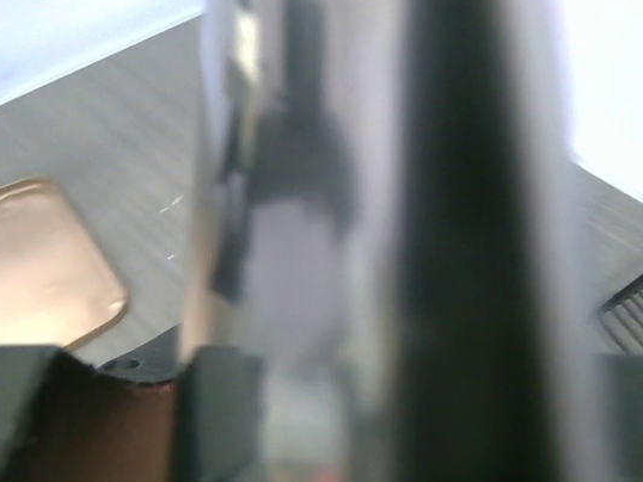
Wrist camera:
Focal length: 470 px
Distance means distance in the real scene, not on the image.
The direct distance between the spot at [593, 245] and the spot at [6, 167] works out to 61.2 centimeters.
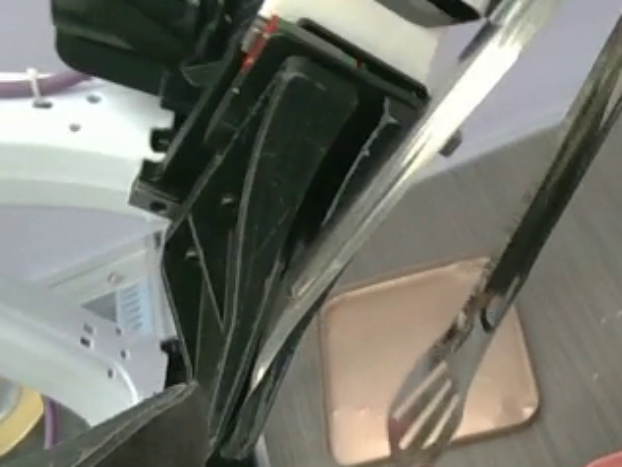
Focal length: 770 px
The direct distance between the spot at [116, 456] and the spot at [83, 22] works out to 23.3 centimeters.
